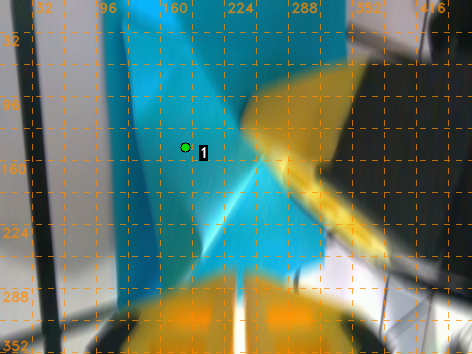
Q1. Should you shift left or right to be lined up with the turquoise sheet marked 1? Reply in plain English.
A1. Left, as far as I can tell.

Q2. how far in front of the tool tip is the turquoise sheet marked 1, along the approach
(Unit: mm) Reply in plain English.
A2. 16 mm more.

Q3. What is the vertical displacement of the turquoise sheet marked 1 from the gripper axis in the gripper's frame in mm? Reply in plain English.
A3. Go 41 mm up.

